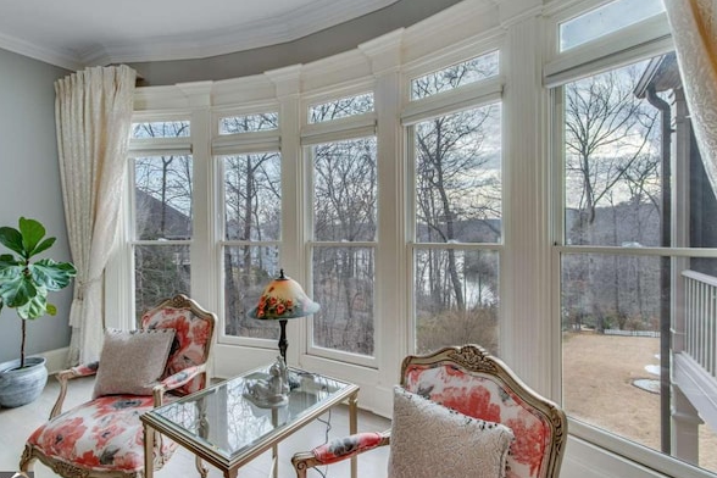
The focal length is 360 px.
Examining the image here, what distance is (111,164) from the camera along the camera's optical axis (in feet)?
10.5

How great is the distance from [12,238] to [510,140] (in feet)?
11.9

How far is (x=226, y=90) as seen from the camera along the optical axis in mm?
3131

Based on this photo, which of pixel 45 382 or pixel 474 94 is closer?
pixel 474 94

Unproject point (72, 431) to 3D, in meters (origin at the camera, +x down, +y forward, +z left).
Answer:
(0.86, 1.56, 1.28)

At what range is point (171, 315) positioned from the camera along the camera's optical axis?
2198mm

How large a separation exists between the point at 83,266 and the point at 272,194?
2.01m

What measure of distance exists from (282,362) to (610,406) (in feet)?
5.25

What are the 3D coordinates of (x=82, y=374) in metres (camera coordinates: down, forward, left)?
(0.75, 1.93, 1.53)

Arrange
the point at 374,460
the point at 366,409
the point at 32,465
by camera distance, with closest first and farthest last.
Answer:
the point at 32,465 < the point at 374,460 < the point at 366,409

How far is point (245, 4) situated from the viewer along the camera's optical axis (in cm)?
267

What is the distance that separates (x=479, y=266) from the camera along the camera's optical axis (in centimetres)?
222

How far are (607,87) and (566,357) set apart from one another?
1.35m

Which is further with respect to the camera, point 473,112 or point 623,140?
point 473,112

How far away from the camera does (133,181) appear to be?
345 centimetres

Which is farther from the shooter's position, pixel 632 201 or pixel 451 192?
pixel 451 192

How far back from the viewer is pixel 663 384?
63.8 inches

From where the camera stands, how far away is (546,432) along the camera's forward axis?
1091 millimetres

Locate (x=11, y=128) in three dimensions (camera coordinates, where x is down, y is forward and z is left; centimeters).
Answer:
(-97, 305, 307)

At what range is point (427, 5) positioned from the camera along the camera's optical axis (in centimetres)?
232

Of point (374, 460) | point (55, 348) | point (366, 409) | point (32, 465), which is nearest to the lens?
point (32, 465)

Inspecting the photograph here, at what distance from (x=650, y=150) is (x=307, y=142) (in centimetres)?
212

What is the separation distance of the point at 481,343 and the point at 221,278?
2.25 metres
